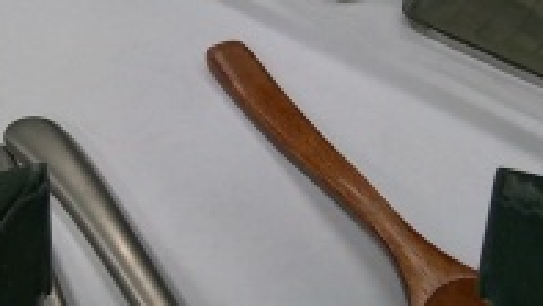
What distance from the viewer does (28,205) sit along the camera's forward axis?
80 mm

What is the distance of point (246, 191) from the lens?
0.592 ft

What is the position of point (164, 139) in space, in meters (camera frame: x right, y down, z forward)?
(-0.036, -0.005, 0.196)

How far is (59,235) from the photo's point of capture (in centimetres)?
16.9

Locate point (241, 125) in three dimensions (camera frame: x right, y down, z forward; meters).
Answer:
(-0.011, -0.009, 0.200)

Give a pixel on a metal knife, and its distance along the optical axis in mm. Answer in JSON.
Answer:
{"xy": [133, 279], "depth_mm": 156}

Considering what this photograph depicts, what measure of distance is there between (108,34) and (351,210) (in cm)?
12.8

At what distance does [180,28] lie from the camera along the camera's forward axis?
238 millimetres

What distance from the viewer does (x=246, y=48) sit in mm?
218

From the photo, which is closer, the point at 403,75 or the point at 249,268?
the point at 249,268

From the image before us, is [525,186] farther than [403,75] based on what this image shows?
No

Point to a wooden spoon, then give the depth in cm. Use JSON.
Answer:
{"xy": [387, 227], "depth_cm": 16.1}

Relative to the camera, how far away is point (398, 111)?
203 mm

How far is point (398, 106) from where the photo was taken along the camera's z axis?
0.673 feet

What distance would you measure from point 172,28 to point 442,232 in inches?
5.16

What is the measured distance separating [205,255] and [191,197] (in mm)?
21

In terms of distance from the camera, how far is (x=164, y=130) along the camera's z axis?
0.653ft

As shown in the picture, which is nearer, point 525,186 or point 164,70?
point 525,186

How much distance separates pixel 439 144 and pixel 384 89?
30mm
